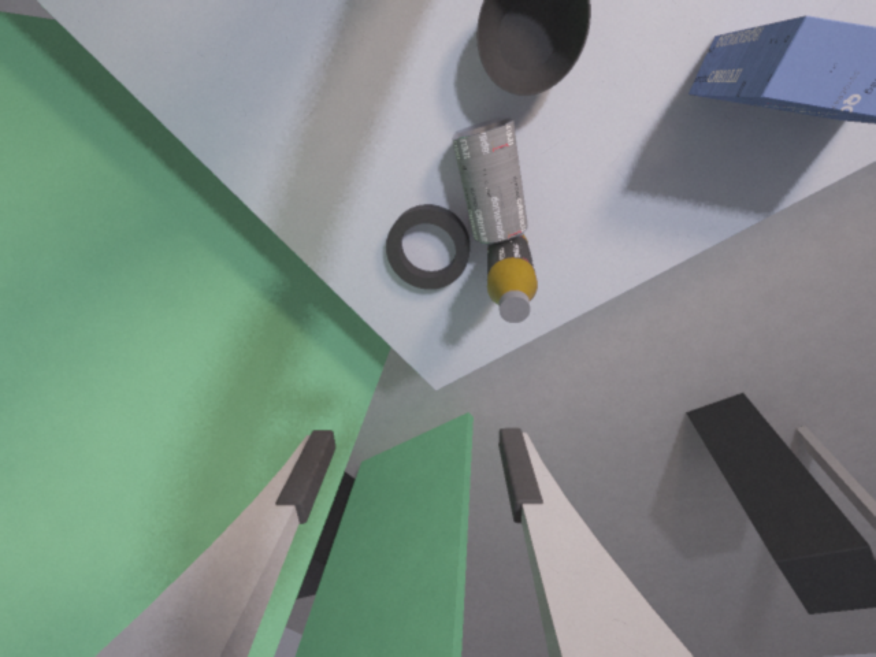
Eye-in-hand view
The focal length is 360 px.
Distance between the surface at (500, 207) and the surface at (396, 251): 155mm
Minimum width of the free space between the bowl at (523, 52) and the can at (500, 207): 20mm
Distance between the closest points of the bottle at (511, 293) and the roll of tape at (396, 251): 24mm
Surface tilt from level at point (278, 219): 0°
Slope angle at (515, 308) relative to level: 0°
